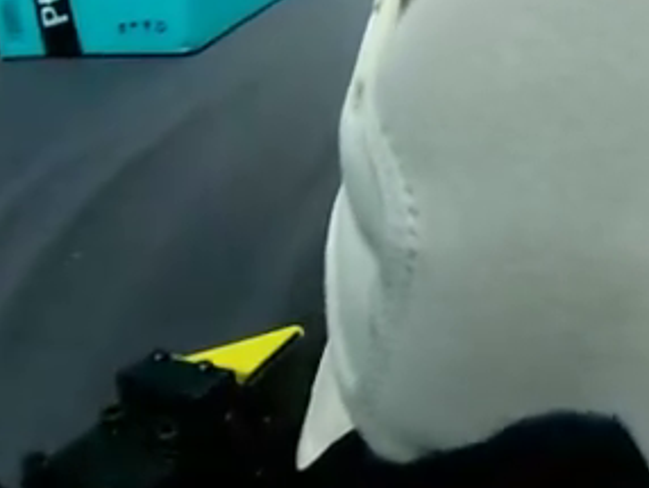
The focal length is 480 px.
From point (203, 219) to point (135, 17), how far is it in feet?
0.778

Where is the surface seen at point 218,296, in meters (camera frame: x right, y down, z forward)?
(-0.037, 0.018, 0.162)

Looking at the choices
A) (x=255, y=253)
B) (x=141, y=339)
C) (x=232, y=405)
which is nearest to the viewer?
(x=232, y=405)

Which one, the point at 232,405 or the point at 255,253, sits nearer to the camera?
the point at 232,405

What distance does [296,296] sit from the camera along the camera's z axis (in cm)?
16.0

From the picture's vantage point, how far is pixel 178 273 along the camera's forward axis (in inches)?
6.75

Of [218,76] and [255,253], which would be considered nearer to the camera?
[255,253]

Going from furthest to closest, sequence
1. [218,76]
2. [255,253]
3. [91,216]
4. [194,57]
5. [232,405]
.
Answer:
[194,57] → [218,76] → [91,216] → [255,253] → [232,405]

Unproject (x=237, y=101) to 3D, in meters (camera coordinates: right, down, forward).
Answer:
(-0.055, -0.080, 0.271)

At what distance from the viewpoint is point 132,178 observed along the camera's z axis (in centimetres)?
21.9

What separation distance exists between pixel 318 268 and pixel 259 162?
75 mm

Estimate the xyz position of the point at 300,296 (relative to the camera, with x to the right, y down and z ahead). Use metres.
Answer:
(-0.008, 0.017, 0.159)

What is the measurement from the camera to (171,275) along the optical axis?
17.1 cm

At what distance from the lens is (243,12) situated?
39.1 cm

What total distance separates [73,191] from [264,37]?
21.4 centimetres

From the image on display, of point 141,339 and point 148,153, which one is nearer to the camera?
point 141,339

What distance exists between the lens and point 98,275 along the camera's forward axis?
17.3 centimetres

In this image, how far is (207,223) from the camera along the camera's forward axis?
0.625 feet

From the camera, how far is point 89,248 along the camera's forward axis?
0.184 metres

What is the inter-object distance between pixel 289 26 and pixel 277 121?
0.174 meters

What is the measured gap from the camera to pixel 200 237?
185 millimetres

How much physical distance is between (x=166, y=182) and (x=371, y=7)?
11.83 inches

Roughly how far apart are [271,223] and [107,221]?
7.6 cm
